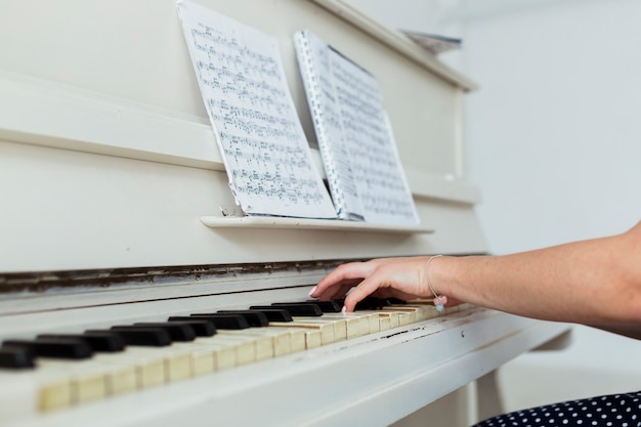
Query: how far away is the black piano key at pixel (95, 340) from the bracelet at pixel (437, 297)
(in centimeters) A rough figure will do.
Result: 47 centimetres
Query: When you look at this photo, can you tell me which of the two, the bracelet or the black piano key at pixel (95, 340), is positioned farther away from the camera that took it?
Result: the bracelet
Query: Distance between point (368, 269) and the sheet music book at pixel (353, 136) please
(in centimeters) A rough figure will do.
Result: 34 centimetres
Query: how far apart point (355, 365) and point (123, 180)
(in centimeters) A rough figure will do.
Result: 33 centimetres
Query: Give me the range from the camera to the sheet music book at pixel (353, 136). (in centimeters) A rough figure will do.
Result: 157 centimetres
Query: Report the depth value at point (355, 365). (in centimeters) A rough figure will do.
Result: 103 centimetres
